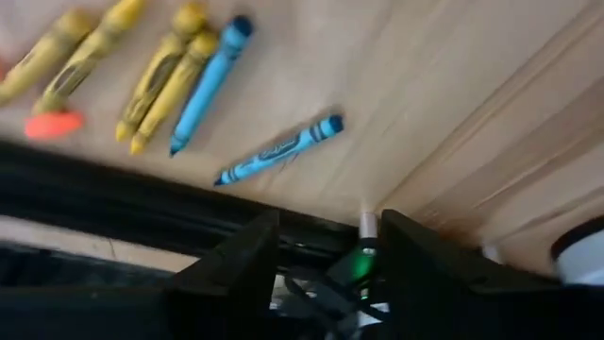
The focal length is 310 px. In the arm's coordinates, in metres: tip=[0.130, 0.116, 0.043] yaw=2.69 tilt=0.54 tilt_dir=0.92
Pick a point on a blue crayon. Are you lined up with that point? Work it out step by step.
Blue crayon: pixel (327, 127)
Spot straight below the gripper: (338, 134)
Error right in the picture ≈ -0.005 m
Error up in the picture ≈ 0.003 m
Picture right, in the arm's axes = (cos(yaw), sin(yaw)) = (cos(2.69), sin(2.69)) = (-0.900, 0.436)
Picture up, in the arm's axes = (-sin(yaw), cos(yaw)) = (-0.436, -0.900)
Move = error right × picture right + error up × picture up = -0.005 × (-0.900, 0.436) + 0.003 × (-0.436, -0.900) = (0.003, -0.005) m
Goal = tip + move = (0.130, 0.116) + (0.003, -0.005) = (0.133, 0.111) m
Distance to move = √(0.003² + (-0.005)²) = 0.006 m
Lined up (within 0.02 m)? 0.006 < 0.02, so yes
